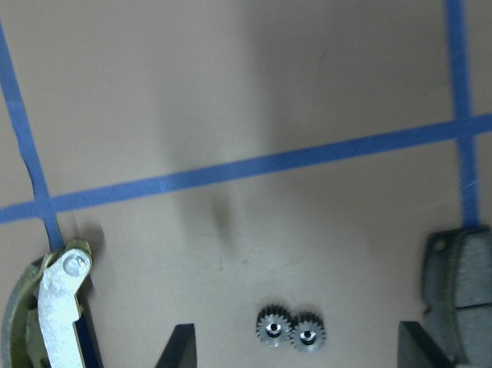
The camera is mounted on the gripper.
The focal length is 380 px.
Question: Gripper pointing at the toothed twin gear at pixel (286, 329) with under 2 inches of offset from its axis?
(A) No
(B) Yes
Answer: B

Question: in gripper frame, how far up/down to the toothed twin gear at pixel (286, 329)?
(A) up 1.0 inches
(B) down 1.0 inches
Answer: B

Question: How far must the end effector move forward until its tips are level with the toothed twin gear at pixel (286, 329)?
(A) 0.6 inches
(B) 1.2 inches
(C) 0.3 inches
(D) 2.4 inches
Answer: D

